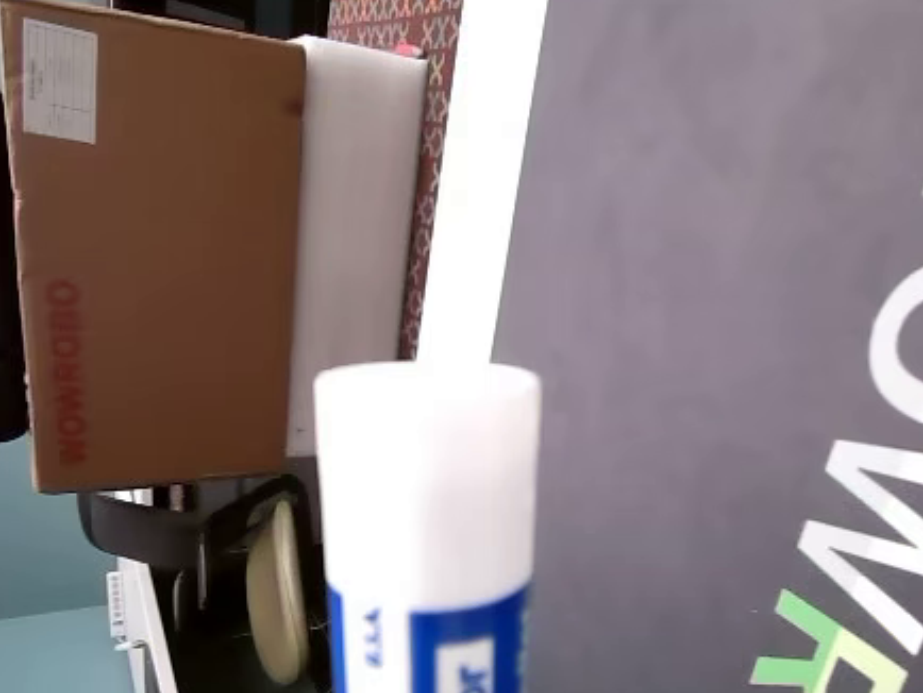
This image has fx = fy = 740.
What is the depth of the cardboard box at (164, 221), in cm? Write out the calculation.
Actual span ≈ 41.1 cm
Edge pixels: (148, 18), (186, 478)
Span in the image = √((186 − 148)² + (478 − 18)²) = 462 px
Depth = focal length × actual span / span in the image = 740 × 41.1 / 462 = 65.8 cm
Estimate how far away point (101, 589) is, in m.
3.199
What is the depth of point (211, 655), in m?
2.949
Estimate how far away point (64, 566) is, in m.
3.083
